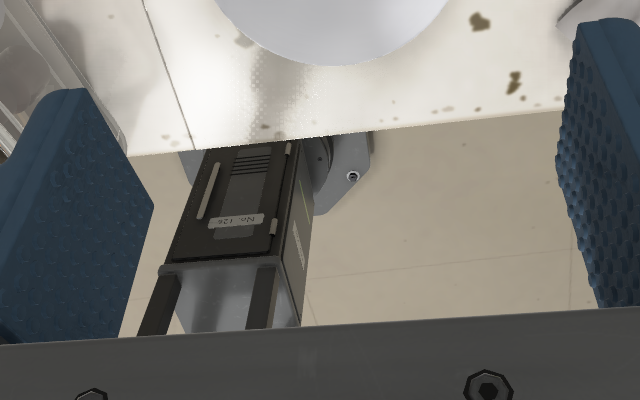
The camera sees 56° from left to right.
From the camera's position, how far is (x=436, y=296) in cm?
147.4

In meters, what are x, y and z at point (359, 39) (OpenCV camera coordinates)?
(0.012, -0.048, 0.181)

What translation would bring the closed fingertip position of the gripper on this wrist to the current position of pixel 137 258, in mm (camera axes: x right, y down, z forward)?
(-44, 29, 9)

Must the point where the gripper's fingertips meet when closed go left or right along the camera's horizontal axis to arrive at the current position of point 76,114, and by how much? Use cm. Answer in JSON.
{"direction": "left", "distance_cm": 5.0}

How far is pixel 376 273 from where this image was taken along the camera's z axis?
1438mm

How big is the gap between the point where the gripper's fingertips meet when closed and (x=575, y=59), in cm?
4.9

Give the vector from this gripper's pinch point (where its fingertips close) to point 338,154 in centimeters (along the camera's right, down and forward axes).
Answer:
(3.3, -7.3, 104.6)

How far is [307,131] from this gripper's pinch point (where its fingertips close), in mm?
187

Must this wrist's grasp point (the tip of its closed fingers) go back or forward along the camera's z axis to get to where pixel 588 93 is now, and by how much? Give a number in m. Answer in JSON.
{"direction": "back", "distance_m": 0.024}

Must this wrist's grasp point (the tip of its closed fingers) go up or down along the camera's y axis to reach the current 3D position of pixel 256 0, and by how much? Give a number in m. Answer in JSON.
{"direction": "up", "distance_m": 0.042}

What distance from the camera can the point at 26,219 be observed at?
0.101 m

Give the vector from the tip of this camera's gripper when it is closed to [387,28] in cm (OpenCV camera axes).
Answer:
(1.7, -3.5, 4.8)

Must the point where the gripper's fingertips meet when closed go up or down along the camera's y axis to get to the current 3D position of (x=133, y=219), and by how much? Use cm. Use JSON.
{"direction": "down", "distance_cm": 2.0}

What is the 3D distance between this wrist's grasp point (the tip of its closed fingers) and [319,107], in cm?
17.9

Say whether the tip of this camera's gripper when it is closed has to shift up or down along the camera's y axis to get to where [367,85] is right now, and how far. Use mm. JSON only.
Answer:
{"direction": "up", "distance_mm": 41}

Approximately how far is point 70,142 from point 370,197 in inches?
46.88

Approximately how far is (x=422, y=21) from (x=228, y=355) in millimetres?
134

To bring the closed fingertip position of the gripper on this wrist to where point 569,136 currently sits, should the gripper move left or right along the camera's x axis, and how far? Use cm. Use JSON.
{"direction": "right", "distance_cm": 4.7}

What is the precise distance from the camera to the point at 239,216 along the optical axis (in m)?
0.873
